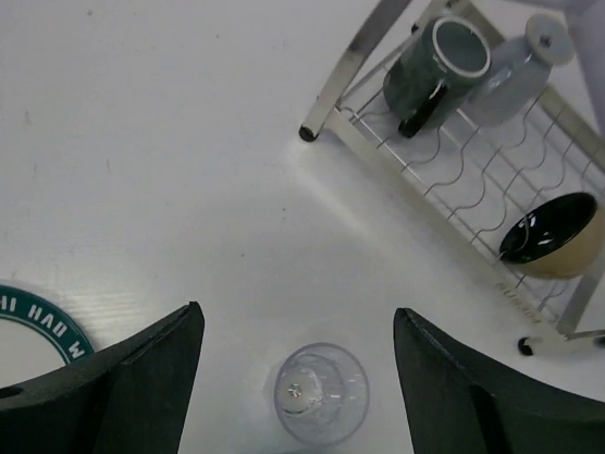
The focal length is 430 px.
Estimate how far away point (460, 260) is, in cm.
53.6
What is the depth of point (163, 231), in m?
0.429
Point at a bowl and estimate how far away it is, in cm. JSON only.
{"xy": [560, 222], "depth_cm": 48.0}
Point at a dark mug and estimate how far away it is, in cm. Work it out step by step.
Location: (437, 71)
Endpoints: (404, 51), (462, 101)
Apparent size = √((462 - 404)² + (101 - 51)²) = 77 px
True size ≈ 8.3 cm
Depth = focal length × true size / apparent size = 430 × 8.3 / 77 = 46.4 cm
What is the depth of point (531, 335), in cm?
54.1
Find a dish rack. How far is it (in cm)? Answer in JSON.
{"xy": [473, 179], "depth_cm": 51.9}
